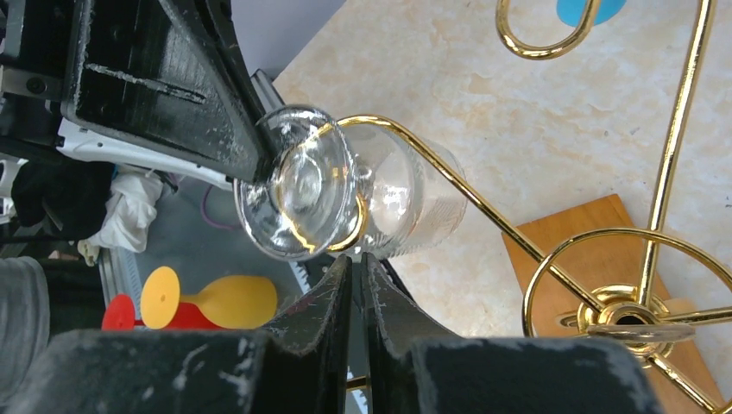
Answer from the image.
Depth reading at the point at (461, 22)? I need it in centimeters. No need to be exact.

54

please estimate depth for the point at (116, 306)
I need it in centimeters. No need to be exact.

48

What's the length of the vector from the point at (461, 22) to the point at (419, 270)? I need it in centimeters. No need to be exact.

36

